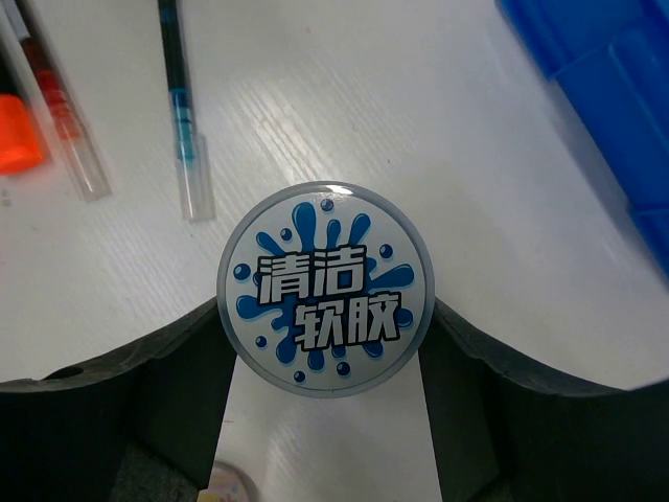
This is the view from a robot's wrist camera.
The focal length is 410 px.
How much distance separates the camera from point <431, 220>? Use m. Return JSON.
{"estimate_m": 0.21}

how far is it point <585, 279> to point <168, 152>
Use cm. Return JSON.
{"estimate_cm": 23}

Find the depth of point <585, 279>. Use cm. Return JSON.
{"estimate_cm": 22}

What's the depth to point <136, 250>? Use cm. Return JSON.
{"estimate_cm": 21}

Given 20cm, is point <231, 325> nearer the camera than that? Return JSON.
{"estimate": true}

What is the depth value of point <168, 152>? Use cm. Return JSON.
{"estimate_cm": 21}

